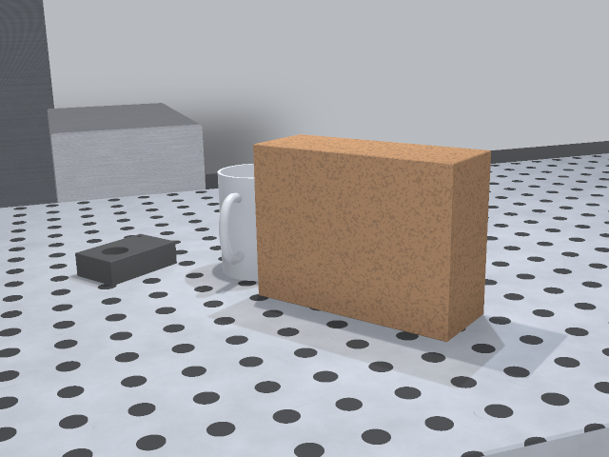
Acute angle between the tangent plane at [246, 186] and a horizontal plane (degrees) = 90
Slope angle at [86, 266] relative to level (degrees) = 90
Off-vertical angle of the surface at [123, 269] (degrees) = 0
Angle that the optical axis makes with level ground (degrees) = 15
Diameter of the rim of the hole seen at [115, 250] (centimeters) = 3.1
